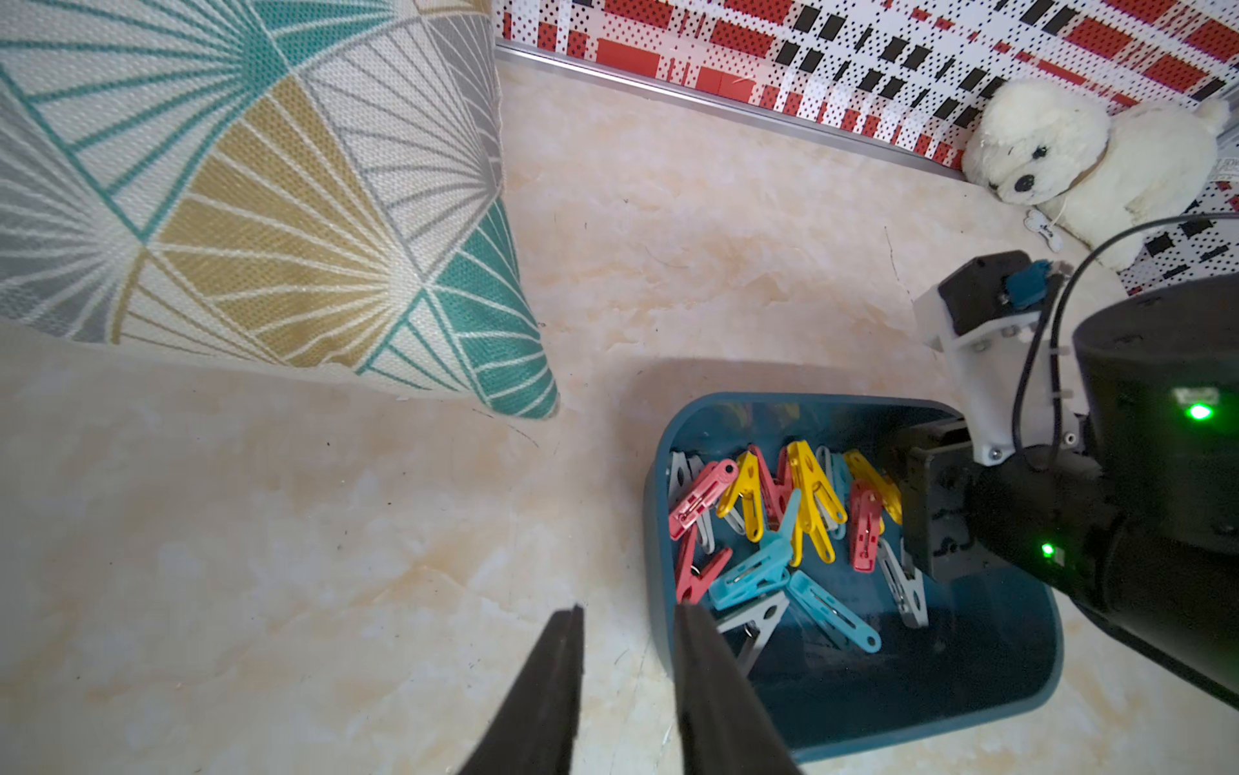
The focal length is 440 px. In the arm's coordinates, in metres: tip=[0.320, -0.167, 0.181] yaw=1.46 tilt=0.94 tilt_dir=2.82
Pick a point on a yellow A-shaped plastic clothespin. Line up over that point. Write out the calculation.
Yellow A-shaped plastic clothespin: pixel (746, 488)
Where the gripper would land: (542, 614)
Offset right in the image ~ 0.123 m
Offset up in the image ~ 0.068 m
Image right, in the arm's axes = (cos(yaw), sin(yaw)) = (cos(1.46), sin(1.46)) = (0.111, 0.994)
Image up, in the arm's axes = (-sin(yaw), cos(yaw)) = (-0.994, 0.111)
Move = offset right * image right + offset up * image up = 0.123 * (0.111, 0.994) + 0.068 * (-0.994, 0.111) = (-0.054, 0.130) m
Target = tip + move = (0.320, -0.167) + (-0.054, 0.130) = (0.266, -0.037) m
Distance to move = sqrt((-0.054)**2 + 0.130**2) = 0.141 m
Already lined up (within 0.02 m)? 0.141 >= 0.02, so no
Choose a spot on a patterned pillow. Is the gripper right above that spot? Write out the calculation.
Patterned pillow: pixel (251, 168)
Where the gripper would land: (542, 614)
Offset right in the image ~ -0.118 m
Offset up in the image ~ 0.124 m
Image right, in the arm's axes = (cos(yaw), sin(yaw)) = (cos(1.46), sin(1.46)) = (0.111, 0.994)
Image up, in the arm's axes = (-sin(yaw), cos(yaw)) = (-0.994, 0.111)
Move = offset right * image right + offset up * image up = -0.118 * (0.111, 0.994) + 0.124 * (-0.994, 0.111) = (-0.136, -0.104) m
Target = tip + move = (0.320, -0.167) + (-0.136, -0.104) = (0.184, -0.271) m
Distance to move = sqrt((-0.136)**2 + (-0.104)**2) = 0.171 m
Lined up (within 0.02 m)? 0.171 >= 0.02, so no
